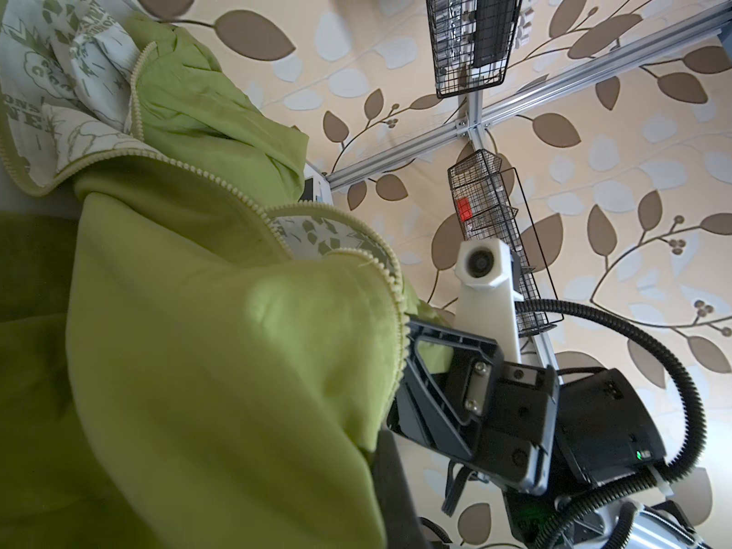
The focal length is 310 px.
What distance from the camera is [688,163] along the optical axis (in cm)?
64.6

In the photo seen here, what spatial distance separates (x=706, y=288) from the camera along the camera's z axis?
613mm

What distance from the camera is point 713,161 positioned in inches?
24.89

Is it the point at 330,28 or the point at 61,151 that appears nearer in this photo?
the point at 61,151

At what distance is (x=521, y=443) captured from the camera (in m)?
0.17

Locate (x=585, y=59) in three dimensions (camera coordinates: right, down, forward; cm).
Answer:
(50.5, -46.1, 69.2)

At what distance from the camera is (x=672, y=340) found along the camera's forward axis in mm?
622

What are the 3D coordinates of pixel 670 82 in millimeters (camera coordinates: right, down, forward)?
(684, -402, 672)

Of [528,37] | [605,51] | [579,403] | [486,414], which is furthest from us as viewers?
[605,51]

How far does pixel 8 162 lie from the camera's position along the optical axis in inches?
8.50

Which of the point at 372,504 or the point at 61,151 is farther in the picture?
the point at 61,151

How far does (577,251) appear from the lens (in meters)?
0.70

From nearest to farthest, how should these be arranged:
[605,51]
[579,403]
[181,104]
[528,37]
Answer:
[579,403] → [181,104] → [528,37] → [605,51]

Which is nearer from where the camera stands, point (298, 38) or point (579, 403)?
point (579, 403)

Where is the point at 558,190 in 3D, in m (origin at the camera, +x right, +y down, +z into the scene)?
(0.460, -0.188, 0.722)

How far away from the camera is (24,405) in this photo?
0.583 ft

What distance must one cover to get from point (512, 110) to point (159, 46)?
0.76 meters

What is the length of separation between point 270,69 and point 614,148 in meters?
0.76

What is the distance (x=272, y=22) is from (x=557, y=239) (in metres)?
0.70

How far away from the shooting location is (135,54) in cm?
26.1

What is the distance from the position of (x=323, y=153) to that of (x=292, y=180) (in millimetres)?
431

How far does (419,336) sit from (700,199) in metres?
0.83

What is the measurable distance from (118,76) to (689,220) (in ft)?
3.19
